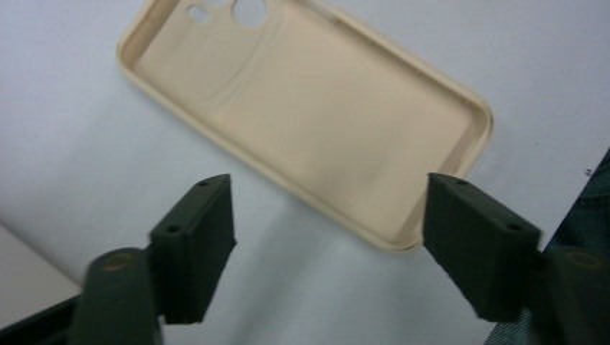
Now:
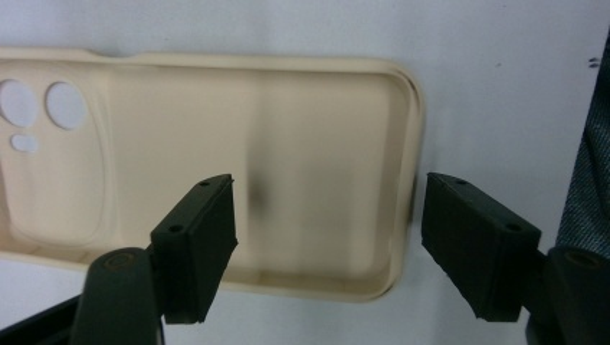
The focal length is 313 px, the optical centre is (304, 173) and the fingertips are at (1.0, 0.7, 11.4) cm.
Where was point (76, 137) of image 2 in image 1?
[241, 34]
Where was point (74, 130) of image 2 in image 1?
[243, 28]
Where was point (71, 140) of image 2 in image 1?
[235, 33]
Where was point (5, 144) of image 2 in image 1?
[183, 7]
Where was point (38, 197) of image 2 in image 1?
[176, 54]
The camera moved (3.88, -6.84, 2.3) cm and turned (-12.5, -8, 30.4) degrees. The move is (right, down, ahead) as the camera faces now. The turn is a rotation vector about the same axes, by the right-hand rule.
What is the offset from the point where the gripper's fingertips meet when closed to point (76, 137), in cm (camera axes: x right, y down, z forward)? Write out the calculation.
Same point in image 1: (241, 34)
Lens distortion: small
Corrected for the turn = (241, 34) rotated by (12.5, 8, -30.4) degrees = (195, -1)
Parallax in y = -1 - 137 = -138 px
Pixels from centre = -1 - 173 = -174 px
Depth = (focal length · move down - pixels from centre · move ahead) / parallax = (313 · (-6.84) - (-174) · 2.3) / (-138) = (-2140.92 - (-400.2)) / (-138) = -1740.72 / (-138) = 12.6 cm
Right of the camera = (x - centre x) · depth / focal length = (76 - 304) · 12.6 / 313 = -9.2 cm
Down from the camera = (y - centre y) · depth / focal length = (137 - 173) · 12.6 / 313 = -1.4 cm
From the fingertips = (right, down, depth) - fingertips = (-9.2, -1.4, 12.6) - (1.0, 0.7, 11.4) = (-10.2, -2.1, 1.2) cm
Is that point where the fingertips would close? no
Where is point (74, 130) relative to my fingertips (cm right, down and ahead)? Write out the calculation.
Same point in image 1: (243, 28)
Lens distortion: small
Corrected for the turn = (243, 28) rotated by (12.5, 8, -30.4) degrees = (193, -8)
Parallax in y = -8 - 130 = -138 px
Pixels from centre = -8 - 173 = -181 px
Depth = (focal length · move down - pixels from centre · move ahead) / parallax = (313 · (-6.84) - (-181) · 2.3) / (-138) = (-2140.92 - (-416.3)) / (-138) = -1724.62 / (-138) = 12.5 cm
Right of the camera = (x - centre x) · depth / focal length = (74 - 304) · 12.5 / 313 = -9.2 cm
Down from the camera = (y - centre y) · depth / focal length = (130 - 173) · 12.5 / 313 = -1.7 cm
From the fingertips = (right, down, depth) - fingertips = (-9.2, -1.7, 12.5) - (1.0, 0.7, 11.4) = (-10.2, -2.4, 1.1) cm
Is that point where the fingertips would close? no
